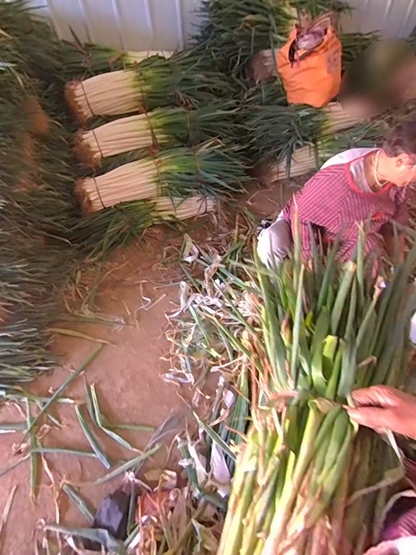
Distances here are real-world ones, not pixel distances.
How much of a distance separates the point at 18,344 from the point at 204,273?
3.088 ft

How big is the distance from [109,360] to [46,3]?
6.917 feet

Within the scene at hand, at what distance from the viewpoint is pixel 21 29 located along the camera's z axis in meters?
1.573

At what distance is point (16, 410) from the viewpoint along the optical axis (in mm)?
1315

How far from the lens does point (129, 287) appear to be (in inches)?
66.34

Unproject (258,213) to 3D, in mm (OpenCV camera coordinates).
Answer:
(327, -415, 1990)

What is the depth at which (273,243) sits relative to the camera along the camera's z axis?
135.2 cm

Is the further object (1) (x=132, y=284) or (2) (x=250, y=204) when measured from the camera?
(2) (x=250, y=204)

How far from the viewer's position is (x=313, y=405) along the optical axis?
43.0cm

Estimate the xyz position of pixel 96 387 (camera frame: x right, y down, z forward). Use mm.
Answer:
(-500, 493, 1371)

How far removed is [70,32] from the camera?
194.2 centimetres

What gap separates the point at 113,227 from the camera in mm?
1839

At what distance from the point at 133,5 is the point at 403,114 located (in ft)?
6.243

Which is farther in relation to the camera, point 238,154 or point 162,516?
point 238,154

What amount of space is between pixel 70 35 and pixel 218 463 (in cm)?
255.4

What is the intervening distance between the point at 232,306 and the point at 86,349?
29.65 inches

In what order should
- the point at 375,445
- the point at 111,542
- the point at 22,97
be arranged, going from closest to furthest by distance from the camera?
the point at 375,445, the point at 111,542, the point at 22,97

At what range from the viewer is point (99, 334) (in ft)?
5.056

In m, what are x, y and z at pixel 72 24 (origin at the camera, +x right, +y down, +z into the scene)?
(-0.851, -1.588, 1.918)

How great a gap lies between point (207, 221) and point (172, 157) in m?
0.446

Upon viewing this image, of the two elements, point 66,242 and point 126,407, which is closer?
point 126,407

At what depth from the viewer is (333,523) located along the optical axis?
38.5 centimetres

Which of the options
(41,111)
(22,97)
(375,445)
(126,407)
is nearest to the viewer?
(375,445)
